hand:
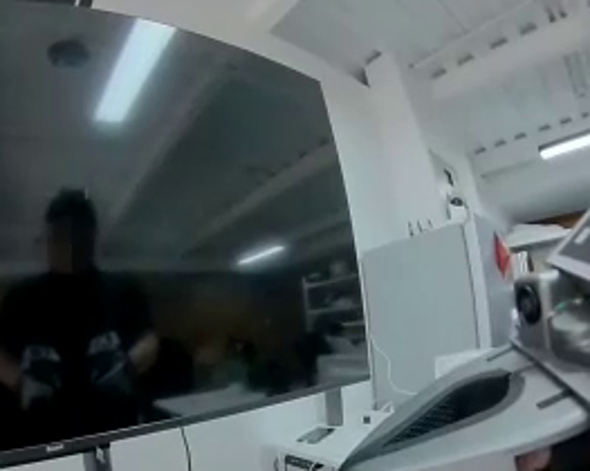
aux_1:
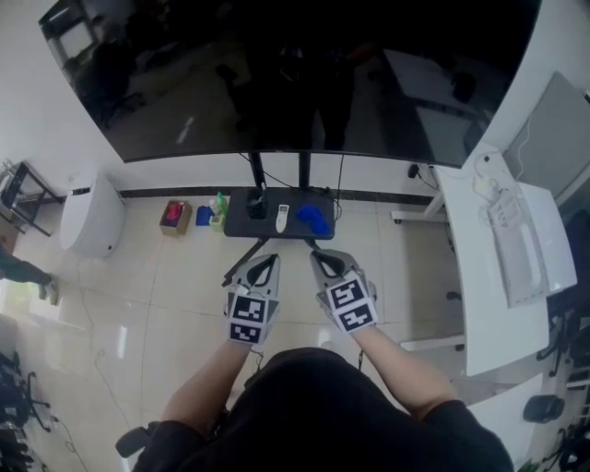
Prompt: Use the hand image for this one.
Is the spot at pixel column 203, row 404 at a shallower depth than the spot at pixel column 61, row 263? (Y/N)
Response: N

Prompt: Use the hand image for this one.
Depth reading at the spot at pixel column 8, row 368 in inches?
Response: about 10.3 inches

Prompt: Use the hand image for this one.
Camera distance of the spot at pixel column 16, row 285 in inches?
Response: about 11.8 inches

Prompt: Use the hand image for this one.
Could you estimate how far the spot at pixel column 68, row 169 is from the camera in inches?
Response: about 15.2 inches

